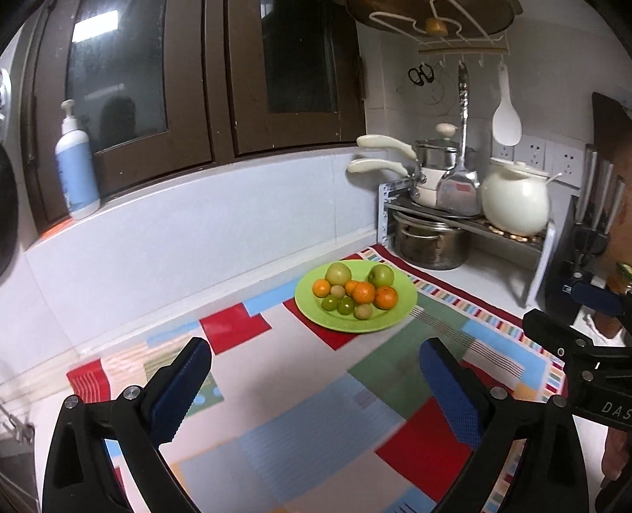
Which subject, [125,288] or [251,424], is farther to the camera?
[125,288]

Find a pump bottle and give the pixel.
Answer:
[77,169]

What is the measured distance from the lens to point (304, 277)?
1.642 feet

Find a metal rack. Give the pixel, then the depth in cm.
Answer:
[474, 231], 41.8 cm

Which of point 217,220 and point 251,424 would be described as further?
point 217,220

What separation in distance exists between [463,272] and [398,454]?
17.05 inches

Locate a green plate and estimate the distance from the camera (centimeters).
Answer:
[396, 317], 38.3 centimeters

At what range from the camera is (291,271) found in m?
0.504

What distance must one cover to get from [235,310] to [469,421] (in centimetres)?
42.1

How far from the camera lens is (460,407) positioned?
6.3cm

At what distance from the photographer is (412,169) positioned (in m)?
0.624

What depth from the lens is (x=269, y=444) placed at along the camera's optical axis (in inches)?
8.86

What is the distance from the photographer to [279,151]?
48.7cm

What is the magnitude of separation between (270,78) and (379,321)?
506 millimetres

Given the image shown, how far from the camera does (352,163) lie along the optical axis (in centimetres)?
50.1

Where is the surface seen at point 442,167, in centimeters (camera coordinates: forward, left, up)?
(46.1, -26.4, 18.9)

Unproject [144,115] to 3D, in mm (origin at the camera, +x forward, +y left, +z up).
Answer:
(308, 291, 245)

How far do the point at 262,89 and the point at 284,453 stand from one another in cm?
58.4

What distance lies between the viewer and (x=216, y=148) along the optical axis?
1.341 feet

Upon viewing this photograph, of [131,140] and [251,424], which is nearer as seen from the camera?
[251,424]
